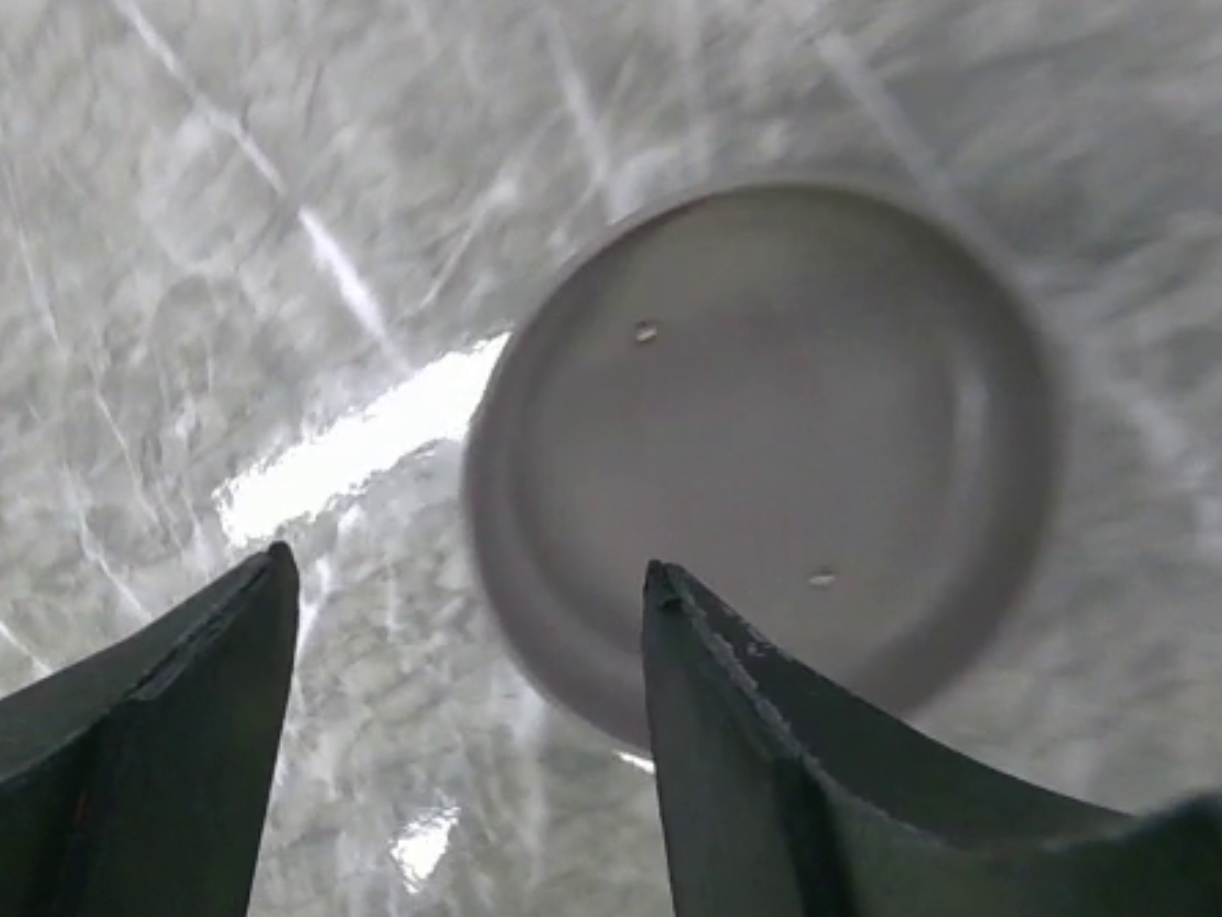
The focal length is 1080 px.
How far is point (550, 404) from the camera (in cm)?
23.2
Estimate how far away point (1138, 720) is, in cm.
22.0
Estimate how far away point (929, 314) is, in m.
0.214
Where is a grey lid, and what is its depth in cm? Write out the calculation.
Location: (784, 396)
Endpoints: (465, 501), (1056, 410)
Span in the image = √((1056 − 465)² + (501 − 410)²) = 598 px
Physical span ≈ 12.3 cm
Depth = focal length × physical span ÷ span in the image = 1080 × 12.3 ÷ 598 = 22.2 cm
